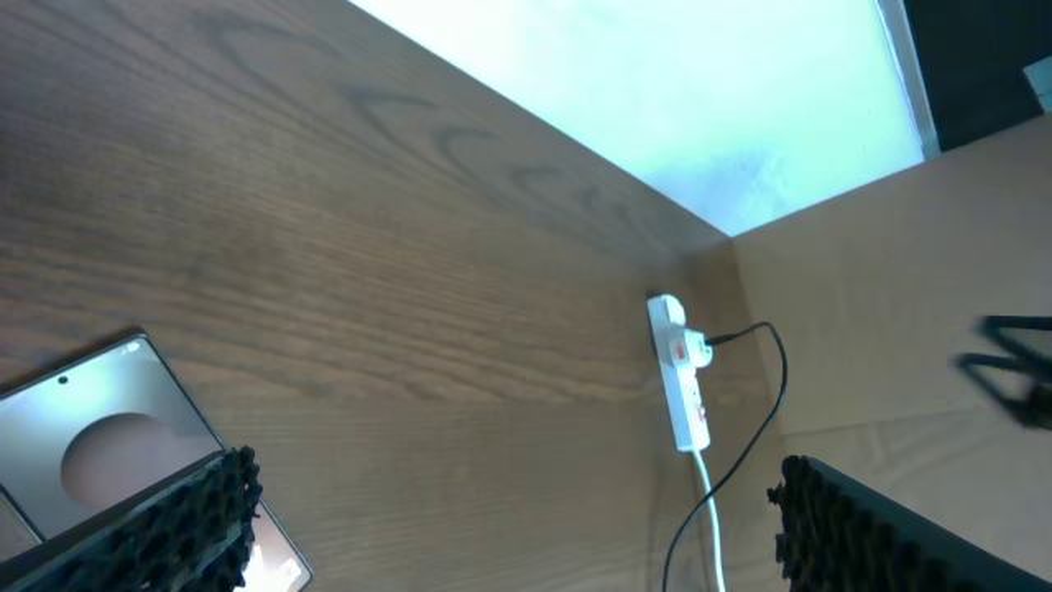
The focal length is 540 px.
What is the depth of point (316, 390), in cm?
34.4
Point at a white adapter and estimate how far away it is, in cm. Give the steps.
Position in the image: (684, 352)
Edge pixels: (672, 296), (705, 447)
Span in pixels = √((705 − 672)² + (447 − 296)²) = 155 px
Actual span ≈ 20.5 cm
Distance = focal length × actual span / span in pixels = 540 × 20.5 / 155 = 71.4 cm
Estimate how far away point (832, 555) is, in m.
0.08
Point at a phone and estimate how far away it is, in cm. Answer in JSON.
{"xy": [104, 426], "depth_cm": 25.2}
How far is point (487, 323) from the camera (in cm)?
48.7
